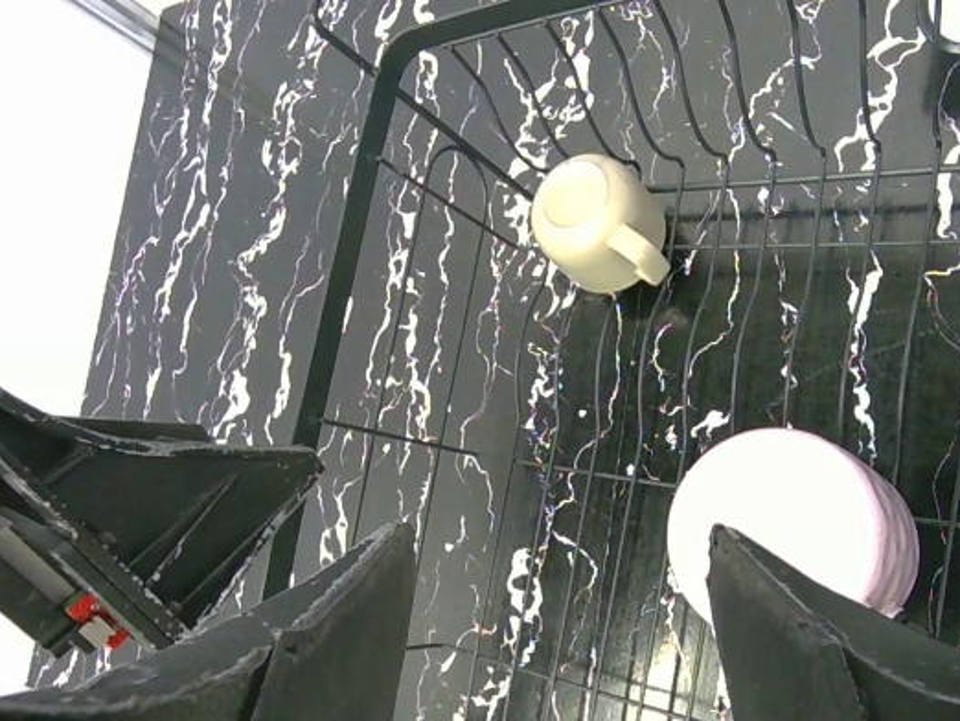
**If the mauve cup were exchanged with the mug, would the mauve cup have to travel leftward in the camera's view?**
yes

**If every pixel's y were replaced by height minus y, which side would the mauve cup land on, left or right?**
right

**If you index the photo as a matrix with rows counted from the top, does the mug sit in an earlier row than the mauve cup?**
yes

